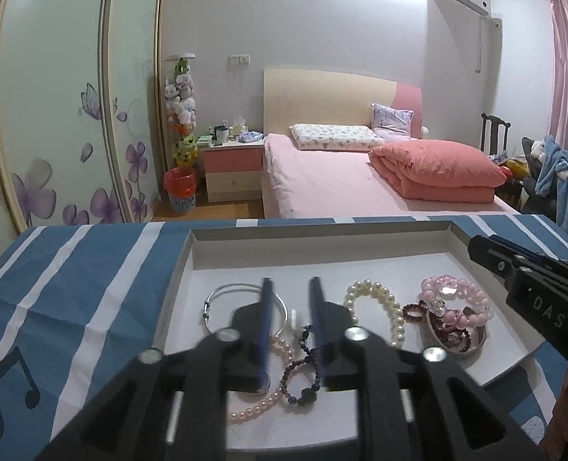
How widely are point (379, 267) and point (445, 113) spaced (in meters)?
2.73

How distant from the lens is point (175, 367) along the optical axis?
67mm

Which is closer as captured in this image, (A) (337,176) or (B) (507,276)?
(B) (507,276)

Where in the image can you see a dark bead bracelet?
(303, 373)

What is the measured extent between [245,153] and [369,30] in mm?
1577

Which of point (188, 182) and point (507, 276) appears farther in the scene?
point (188, 182)

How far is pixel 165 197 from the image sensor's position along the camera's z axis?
6.673ft

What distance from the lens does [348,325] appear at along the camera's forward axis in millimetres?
87

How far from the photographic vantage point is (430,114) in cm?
210.1

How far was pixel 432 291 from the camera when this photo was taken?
0.661 ft

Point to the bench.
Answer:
(62, 284)

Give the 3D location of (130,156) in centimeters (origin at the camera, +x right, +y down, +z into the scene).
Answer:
(-99.2, -46.7, 139.8)

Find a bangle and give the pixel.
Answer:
[225, 300]

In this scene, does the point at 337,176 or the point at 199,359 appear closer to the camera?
the point at 199,359

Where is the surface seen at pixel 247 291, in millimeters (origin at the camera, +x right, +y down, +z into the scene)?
(-34, 56, 231)

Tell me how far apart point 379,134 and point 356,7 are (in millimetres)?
1212

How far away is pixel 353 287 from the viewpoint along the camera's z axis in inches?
9.08

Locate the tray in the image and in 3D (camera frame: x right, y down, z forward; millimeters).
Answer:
(376,239), at (107, 11, 283)

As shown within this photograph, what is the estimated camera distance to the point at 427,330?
0.18 metres

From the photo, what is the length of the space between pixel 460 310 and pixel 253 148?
69.77 inches

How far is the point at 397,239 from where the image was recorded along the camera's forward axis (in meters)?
0.29
